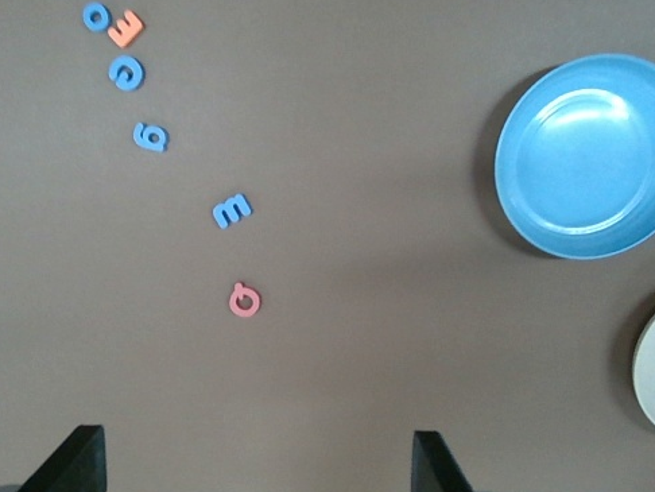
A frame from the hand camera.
Question: How far does the camera sit from pixel column 138, row 147, in cm?
Answer: around 52.4 cm

Question: which one is more distant pixel column 2, row 425 or the orange letter at column 130, row 23
Answer: pixel column 2, row 425

Question: How far away from the viewer does the blue plate at column 597, row 155 sit, in cm?
Answer: around 54.5 cm

Question: From the camera, how far is pixel column 245, row 293, in cm?
Answer: around 55.2 cm

